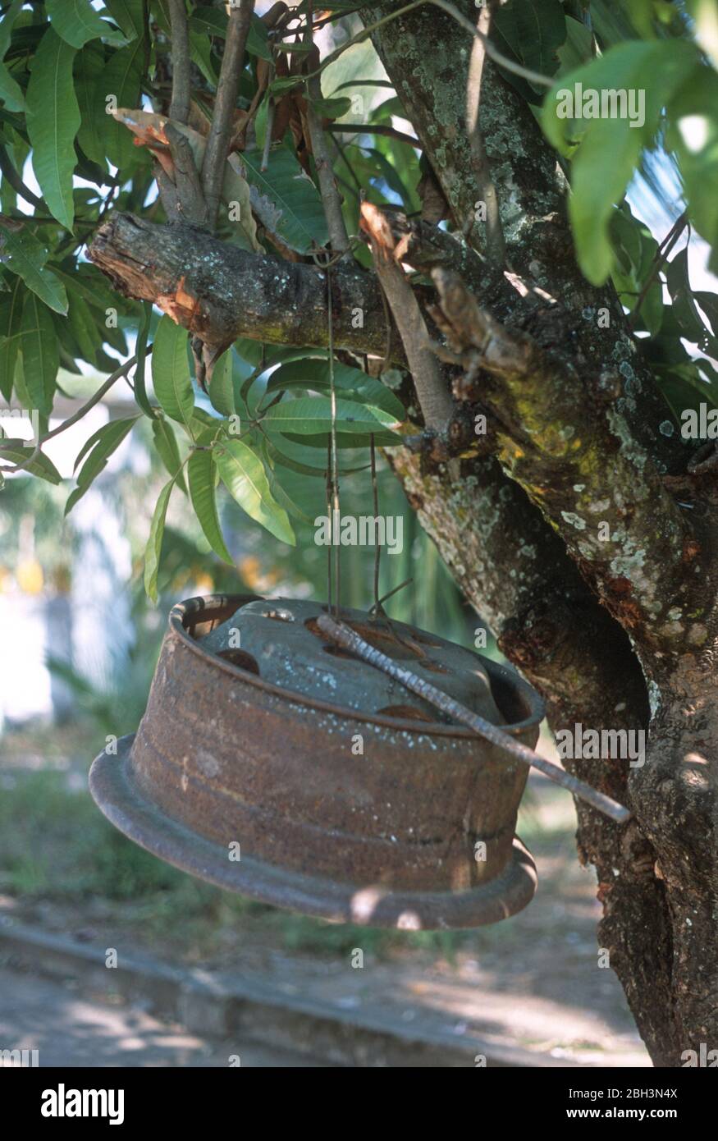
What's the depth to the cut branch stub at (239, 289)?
Approximately 2.191 meters.
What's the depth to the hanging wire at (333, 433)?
Approximately 2.129 meters.
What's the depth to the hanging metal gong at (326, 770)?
Approximately 1.935 meters.
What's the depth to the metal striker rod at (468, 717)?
Approximately 1.964 meters.
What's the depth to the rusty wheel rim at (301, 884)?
Approximately 1.911 meters.
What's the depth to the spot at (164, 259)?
Approximately 2.145 meters.
